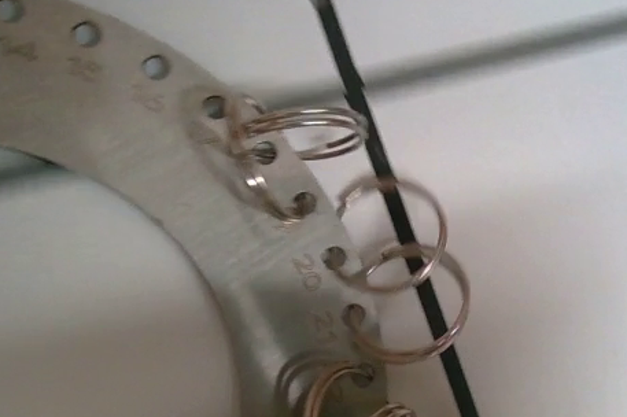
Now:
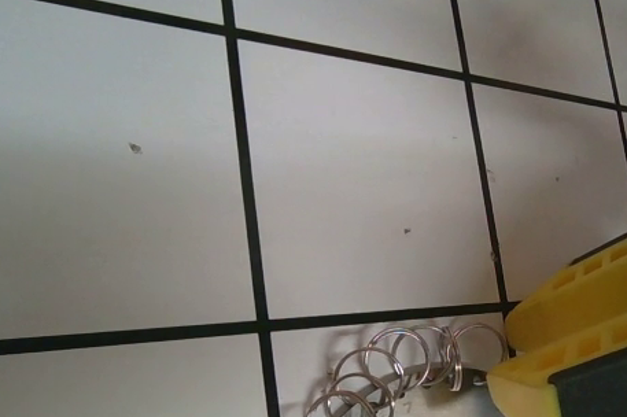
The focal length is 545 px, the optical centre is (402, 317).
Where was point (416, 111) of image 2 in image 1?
out of view
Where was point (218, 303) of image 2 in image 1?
out of view
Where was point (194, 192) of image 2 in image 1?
out of view
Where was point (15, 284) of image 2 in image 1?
out of view
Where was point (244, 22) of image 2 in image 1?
out of view
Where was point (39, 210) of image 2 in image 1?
out of view
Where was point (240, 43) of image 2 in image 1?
out of view
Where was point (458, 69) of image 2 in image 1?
out of view
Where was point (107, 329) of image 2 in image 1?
out of view
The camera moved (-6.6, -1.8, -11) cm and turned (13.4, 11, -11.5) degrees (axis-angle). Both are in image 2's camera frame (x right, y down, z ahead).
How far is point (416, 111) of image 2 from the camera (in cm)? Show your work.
Match in image 1: out of view, so can't triangulate
Depth ≈ 21.5 cm
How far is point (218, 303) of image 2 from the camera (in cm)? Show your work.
Match in image 1: out of view, so can't triangulate
Depth ≈ 16.5 cm
